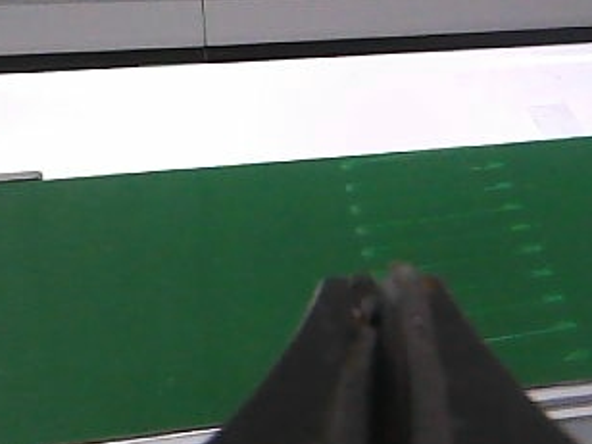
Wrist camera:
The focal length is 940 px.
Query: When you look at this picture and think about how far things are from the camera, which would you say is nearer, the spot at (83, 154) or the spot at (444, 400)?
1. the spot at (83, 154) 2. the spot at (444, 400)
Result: 2. the spot at (444, 400)
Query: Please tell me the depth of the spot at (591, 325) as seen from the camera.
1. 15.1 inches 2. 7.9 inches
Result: 1. 15.1 inches
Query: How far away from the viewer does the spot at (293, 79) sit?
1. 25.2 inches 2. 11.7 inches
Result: 1. 25.2 inches
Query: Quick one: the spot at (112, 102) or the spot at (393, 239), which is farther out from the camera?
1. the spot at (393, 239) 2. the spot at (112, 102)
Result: 2. the spot at (112, 102)
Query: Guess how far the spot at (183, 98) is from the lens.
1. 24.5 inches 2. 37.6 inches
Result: 1. 24.5 inches
